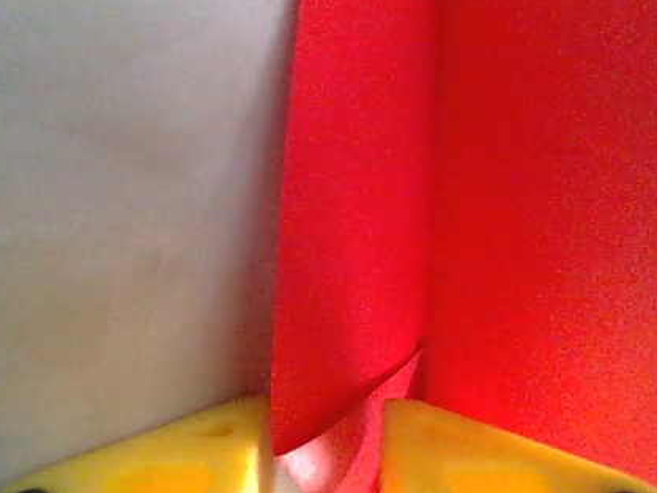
pixel 197,126–the red paper @ 586,134 distance (mm) = 52
camera depth of the red paper @ 586,134 (mm) = 83
viewer distance to pixel 152,295 (mm) = 73
viewer distance to pixel 123,55 (mm) = 60
nearer of pixel 197,126 and pixel 493,271 = pixel 197,126
pixel 523,106 distance from viewpoint (mm) = 87
distance camera to pixel 235,433 (mm) = 79
